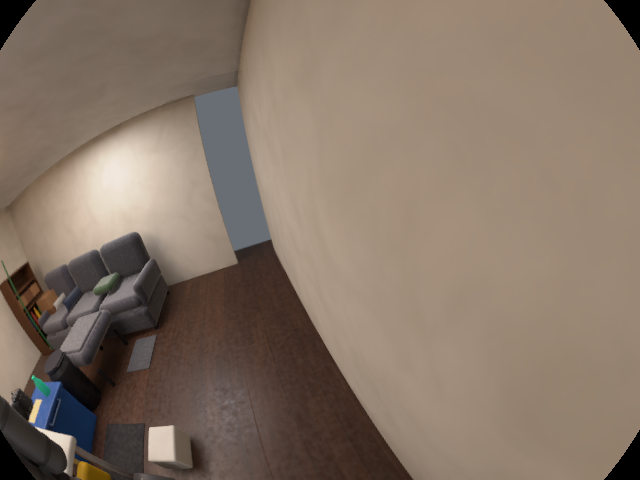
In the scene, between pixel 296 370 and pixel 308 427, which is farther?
pixel 296 370

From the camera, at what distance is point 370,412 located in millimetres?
1086

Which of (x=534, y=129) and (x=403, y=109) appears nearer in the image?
(x=534, y=129)

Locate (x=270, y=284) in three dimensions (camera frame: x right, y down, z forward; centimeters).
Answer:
(-63.6, 57.2, 279.5)

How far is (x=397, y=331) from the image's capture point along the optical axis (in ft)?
1.78

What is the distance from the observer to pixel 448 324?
34.7 centimetres

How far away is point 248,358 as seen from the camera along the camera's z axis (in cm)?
176.1

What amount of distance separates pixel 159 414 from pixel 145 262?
2066 millimetres

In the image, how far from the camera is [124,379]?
141.1cm

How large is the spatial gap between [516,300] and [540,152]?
0.602 ft

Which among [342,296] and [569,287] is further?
[342,296]

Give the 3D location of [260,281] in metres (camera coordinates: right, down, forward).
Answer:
(-0.795, 0.555, 2.891)

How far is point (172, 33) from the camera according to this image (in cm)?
83.6

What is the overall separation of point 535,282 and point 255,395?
6.096ft

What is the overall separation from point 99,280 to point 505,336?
13.470 ft

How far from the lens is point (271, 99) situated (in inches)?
40.38

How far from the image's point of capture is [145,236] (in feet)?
8.89

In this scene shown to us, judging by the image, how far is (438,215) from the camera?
1.030 ft

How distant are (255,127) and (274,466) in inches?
105.35

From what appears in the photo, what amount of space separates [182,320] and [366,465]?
2.50 meters

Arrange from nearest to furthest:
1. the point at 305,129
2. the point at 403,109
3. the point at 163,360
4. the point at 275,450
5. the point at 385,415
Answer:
the point at 403,109 → the point at 305,129 → the point at 385,415 → the point at 275,450 → the point at 163,360

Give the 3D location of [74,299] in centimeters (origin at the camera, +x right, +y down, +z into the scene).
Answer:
(-371.9, 90.1, 182.0)

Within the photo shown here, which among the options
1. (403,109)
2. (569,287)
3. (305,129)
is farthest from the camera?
(305,129)
